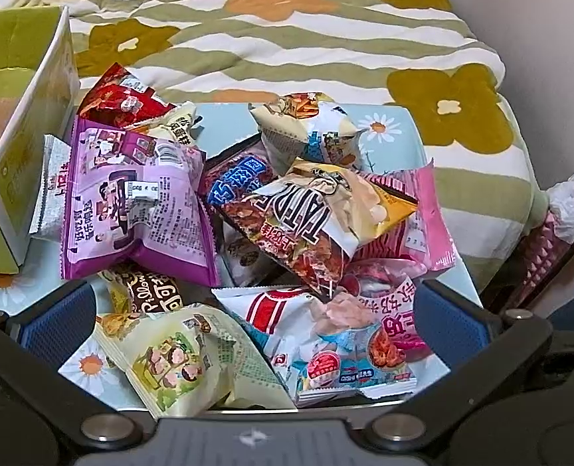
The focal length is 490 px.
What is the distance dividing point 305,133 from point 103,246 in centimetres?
22.6

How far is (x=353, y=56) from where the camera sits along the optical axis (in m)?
1.00

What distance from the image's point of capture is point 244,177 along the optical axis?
418mm

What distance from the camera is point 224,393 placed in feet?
1.00

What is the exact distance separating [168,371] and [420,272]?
21.3 cm

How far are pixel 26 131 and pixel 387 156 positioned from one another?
1.248 ft

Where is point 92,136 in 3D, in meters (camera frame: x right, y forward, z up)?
(-0.156, 0.371, 0.076)

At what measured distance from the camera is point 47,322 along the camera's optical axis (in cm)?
10.2

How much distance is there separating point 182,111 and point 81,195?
0.15 m

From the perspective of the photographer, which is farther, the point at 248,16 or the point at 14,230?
the point at 248,16

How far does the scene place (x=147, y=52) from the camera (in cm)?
96.3

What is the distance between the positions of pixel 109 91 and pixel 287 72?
1.817ft

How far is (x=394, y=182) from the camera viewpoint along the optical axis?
1.397 feet

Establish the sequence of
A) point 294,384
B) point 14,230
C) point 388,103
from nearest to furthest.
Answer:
1. point 294,384
2. point 14,230
3. point 388,103

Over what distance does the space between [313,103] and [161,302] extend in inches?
9.85

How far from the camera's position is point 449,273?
39.8 cm

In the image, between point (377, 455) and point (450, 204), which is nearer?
point (377, 455)

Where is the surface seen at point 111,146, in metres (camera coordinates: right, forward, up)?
(-0.138, 0.368, 0.067)

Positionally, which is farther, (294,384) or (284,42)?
(284,42)

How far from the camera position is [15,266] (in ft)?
1.30

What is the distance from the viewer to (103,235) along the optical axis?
0.33 metres

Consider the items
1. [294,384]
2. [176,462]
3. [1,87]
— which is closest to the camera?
[176,462]

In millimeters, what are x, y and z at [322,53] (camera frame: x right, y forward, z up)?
(79, 1002, 379)
